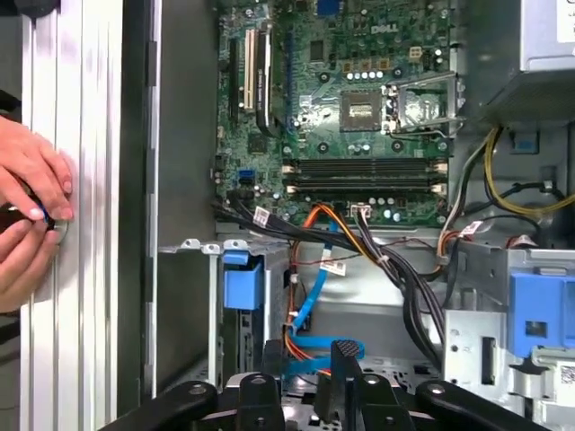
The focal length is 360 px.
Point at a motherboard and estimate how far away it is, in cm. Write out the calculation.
Location: (336, 90)
Opposite edges: (219, 107), (451, 114)
Apparent span = sqrt((451 - 219)^2 + (114 - 107)^2) = 232 px
Real span: about 24.2 cm
Depth = focal length * real span / apparent span = 360 * 24.2 / 232 = 37.6 cm
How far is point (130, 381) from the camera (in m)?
0.25
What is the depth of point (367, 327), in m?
0.38
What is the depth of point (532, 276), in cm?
19.8
